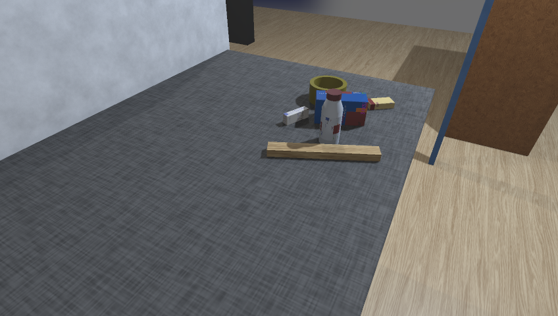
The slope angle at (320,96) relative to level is 1°.
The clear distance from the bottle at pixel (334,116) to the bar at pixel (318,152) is 1.5cm.
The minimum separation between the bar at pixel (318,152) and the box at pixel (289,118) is 9.5cm.
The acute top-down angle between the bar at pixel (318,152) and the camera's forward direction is 86°.
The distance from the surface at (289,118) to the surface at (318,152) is 14.4cm.
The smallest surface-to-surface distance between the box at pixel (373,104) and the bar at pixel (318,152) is 18.8cm.
